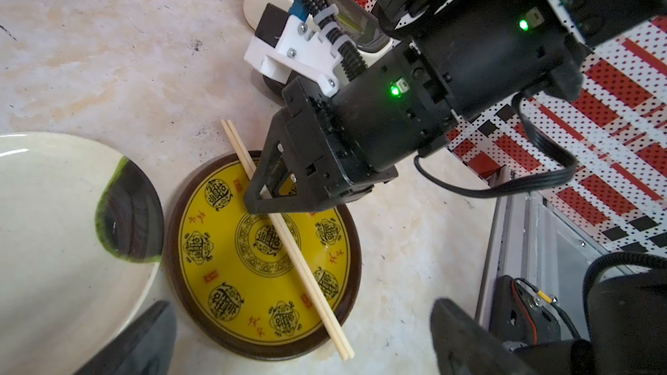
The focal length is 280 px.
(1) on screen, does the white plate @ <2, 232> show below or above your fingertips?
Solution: The white plate @ <2, 232> appears above the fingertips in the frame.
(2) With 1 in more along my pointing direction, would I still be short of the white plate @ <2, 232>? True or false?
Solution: True.
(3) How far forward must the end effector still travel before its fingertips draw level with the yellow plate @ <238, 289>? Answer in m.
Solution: Something like 0.076 m.
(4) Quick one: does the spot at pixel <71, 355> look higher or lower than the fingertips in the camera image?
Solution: The spot at pixel <71, 355> is lower in the camera image.
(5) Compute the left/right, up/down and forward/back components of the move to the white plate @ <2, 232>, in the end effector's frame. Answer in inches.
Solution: Shift 6.9 in left, 1.0 in down and 2.7 in forward.
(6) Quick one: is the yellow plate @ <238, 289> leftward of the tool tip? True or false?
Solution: True.
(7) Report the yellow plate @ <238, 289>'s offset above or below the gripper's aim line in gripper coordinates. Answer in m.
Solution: Shift 0.082 m down.
